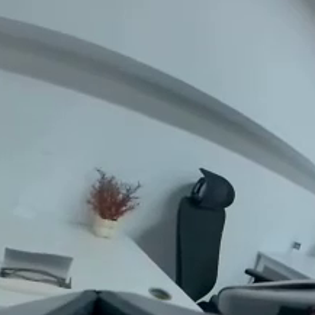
> Is the spot at pixel [213, 99] more than 72cm from where the picture was taken?
Yep
> Compute the norm of the vector from the case seen at [35, 272] to the spot at pixel [94, 293]. In cm, please. No need to be exact.
About 40cm
> How far is the case seen at [35, 272] from where the picture was taken? In cm, please. No need to be exact.
About 38cm
> Which is closer: the spot at pixel [276, 115], the spot at pixel [270, 233]?
The spot at pixel [276, 115]
> Distance, the spot at pixel [270, 233] to the spot at pixel [213, 99]? In cm, please. No need to be exact.
About 118cm
> depth of the spot at pixel [54, 137]
In cm, please. No need to be exact.
About 85cm
